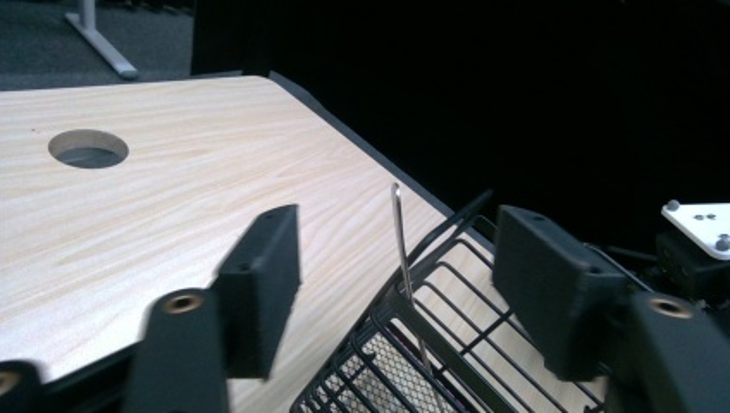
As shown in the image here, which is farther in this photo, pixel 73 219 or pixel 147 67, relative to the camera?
pixel 147 67

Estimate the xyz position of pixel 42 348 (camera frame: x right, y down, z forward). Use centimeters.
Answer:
(-15.7, 6.9, 18.0)

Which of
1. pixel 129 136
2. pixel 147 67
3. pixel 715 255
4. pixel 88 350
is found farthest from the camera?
pixel 147 67

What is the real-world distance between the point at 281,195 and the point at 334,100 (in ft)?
4.027

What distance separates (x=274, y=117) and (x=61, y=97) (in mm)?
190

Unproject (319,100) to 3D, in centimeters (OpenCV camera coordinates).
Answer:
(-18.6, -43.7, 153.4)

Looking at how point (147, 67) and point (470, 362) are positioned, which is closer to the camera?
point (470, 362)

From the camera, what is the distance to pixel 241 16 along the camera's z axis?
4.491 ft

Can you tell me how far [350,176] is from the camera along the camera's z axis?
396 millimetres

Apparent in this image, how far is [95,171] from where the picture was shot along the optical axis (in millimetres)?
270

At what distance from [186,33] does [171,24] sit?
10.4 centimetres

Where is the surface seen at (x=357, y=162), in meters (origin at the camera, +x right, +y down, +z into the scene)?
(-0.008, -0.050, 0.421)

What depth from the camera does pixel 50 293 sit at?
20.0cm

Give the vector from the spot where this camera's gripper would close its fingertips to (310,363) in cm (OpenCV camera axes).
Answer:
(-4.3, 8.8, 11.4)

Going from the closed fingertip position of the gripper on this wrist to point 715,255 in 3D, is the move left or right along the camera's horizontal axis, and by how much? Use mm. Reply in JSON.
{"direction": "right", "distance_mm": 198}

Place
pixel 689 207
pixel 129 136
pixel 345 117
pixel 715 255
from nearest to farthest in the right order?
pixel 715 255 < pixel 689 207 < pixel 129 136 < pixel 345 117

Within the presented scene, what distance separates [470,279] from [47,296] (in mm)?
308

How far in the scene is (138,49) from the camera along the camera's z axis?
170.3 centimetres

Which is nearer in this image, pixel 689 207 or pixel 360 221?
pixel 689 207

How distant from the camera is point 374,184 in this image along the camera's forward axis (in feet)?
1.315

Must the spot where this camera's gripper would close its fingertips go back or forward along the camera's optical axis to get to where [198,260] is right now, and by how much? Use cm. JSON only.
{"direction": "forward", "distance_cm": 13.6}

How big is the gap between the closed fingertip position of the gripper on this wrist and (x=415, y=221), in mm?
273

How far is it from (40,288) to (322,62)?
4.566 ft

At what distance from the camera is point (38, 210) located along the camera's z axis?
23.1 cm

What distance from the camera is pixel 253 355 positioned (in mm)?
77

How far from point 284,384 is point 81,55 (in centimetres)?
183.9

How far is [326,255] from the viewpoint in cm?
30.0
